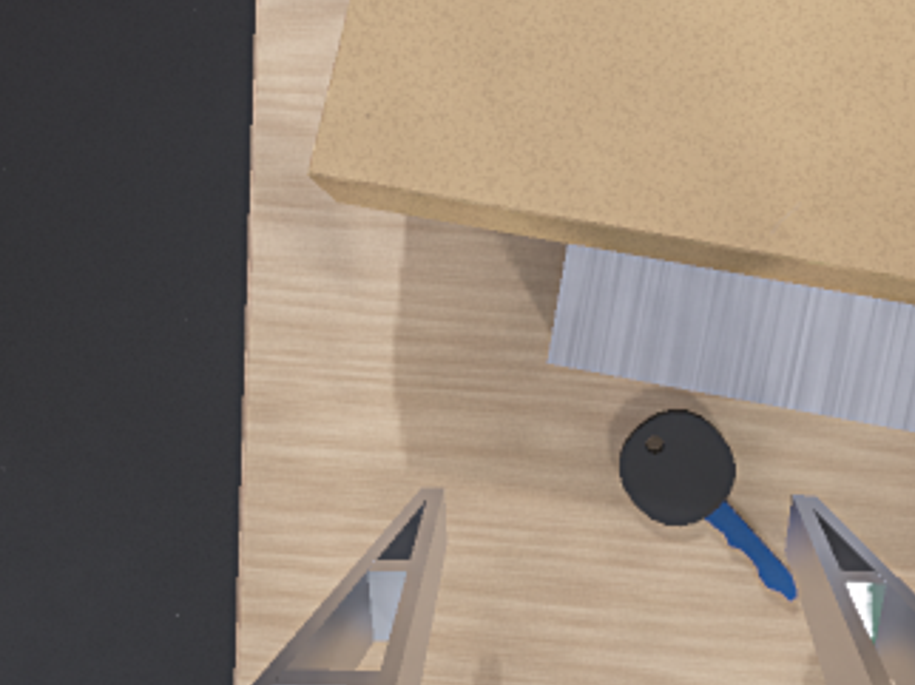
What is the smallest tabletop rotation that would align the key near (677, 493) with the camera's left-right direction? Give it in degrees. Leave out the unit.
47
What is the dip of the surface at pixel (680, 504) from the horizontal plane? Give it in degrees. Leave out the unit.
0
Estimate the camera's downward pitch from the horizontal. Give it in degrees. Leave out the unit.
76
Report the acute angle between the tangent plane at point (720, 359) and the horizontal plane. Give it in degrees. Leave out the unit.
0
